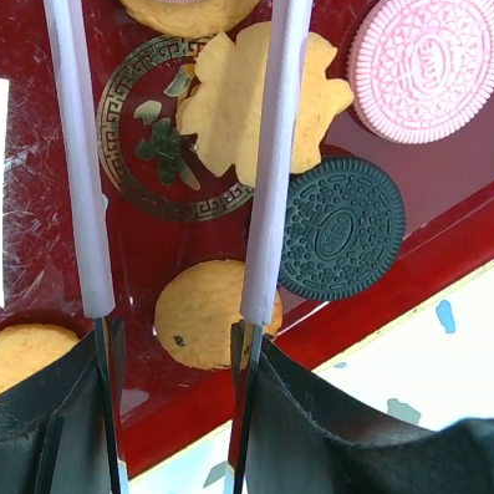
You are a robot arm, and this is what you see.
Pulling a string tight with the yellow flower-shaped cookie at pixel x=223, y=112 as the anchor and the pink embossed cookie at pixel x=427, y=56 as the far end, which way does it stretch in the image, left or right?
a. right
b. left
a
If the camera were centred on the yellow flower-shaped cookie at pixel x=223, y=112 and should pan to centre the pink embossed cookie at pixel x=427, y=56, which pan direction would be an error, right or left?
a. right
b. left
b
